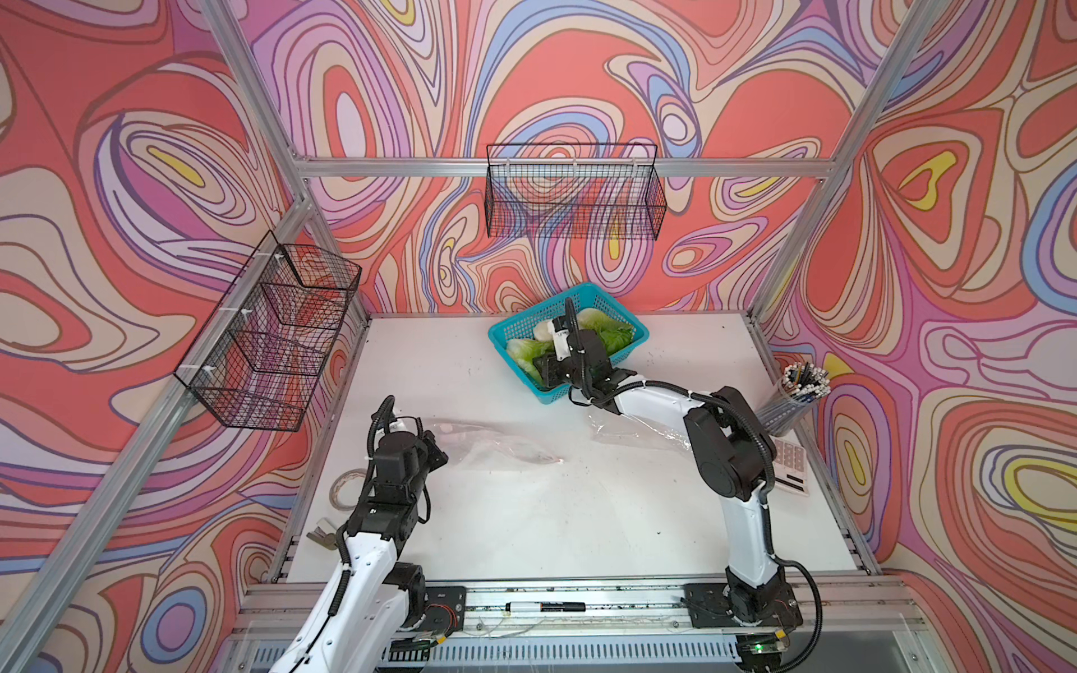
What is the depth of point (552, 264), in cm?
114.0
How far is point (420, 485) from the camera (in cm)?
68.3
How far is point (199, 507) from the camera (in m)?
0.674
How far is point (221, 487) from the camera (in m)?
0.721
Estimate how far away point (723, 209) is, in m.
1.022
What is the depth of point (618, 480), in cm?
91.2
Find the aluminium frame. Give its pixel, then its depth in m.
(308, 200), 0.937 m
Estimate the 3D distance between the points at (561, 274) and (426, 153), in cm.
45.4
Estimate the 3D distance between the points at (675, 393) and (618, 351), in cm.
37.6
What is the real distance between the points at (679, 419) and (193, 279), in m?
0.787
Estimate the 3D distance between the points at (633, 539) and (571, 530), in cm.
12.5
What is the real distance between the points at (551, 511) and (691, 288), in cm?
74.5
